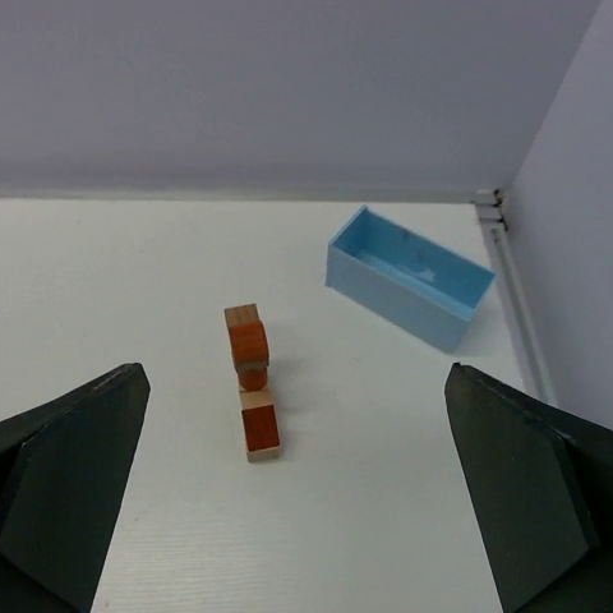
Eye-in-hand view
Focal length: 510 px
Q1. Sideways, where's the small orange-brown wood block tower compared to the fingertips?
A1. left: 38 mm

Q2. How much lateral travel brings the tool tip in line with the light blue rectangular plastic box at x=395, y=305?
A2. right: 109 mm

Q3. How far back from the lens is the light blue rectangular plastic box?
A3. 547 mm

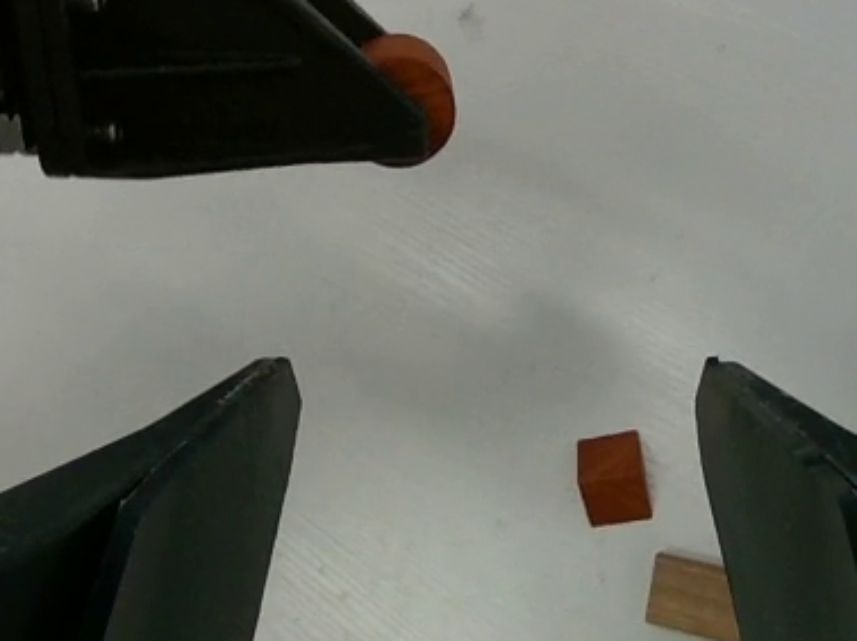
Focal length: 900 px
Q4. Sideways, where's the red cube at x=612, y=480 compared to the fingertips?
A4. right: 53 mm

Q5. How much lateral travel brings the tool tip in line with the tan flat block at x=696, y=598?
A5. right: 87 mm

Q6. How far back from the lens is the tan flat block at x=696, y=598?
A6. 383 mm

